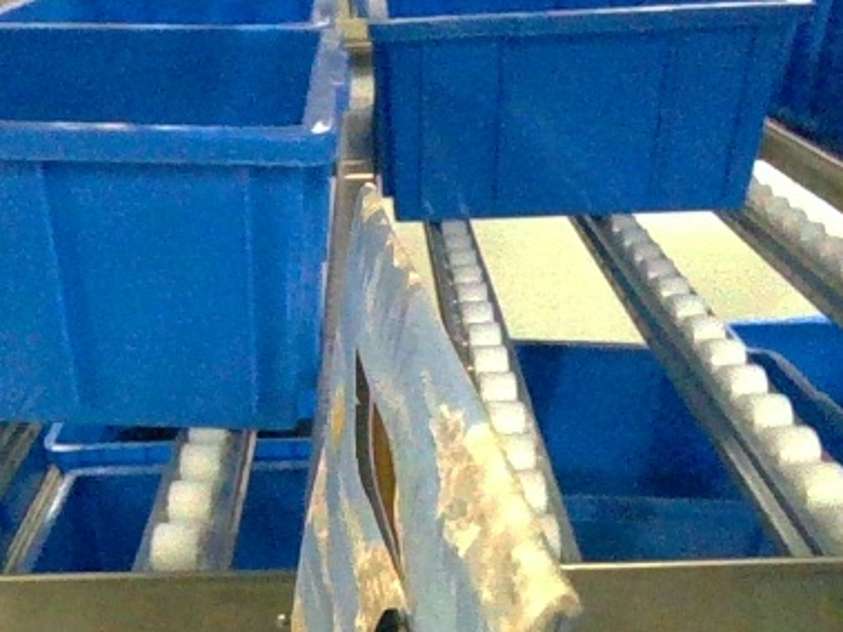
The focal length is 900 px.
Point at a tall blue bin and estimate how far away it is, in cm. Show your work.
Pixel: (541, 87)
Opposite edges: (377, 96), (775, 81)
Span in the image = √((775 − 377)² + (96 − 81)²) = 398 px
Actual span ≈ 33.5 cm
Depth = focal length × actual span ÷ span in the image = 900 × 33.5 ÷ 398 = 75.8 cm
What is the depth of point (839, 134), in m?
0.873
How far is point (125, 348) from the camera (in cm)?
47.4
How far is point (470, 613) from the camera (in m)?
0.071
